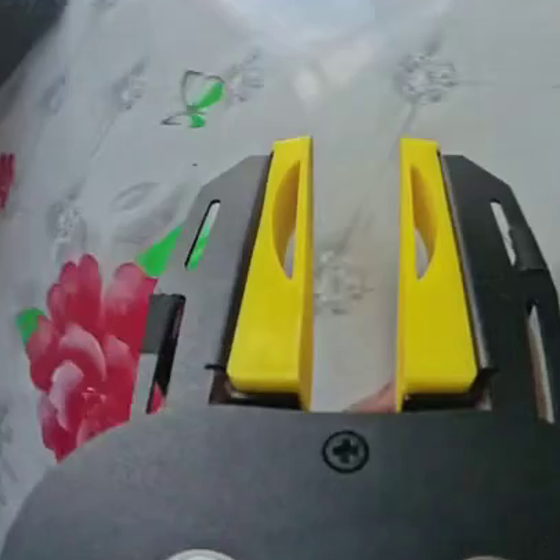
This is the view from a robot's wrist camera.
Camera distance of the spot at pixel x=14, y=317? Around 39.2 centimeters
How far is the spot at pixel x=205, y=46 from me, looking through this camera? Around 28.4 centimeters
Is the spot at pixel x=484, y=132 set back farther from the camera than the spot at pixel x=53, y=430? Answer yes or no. No
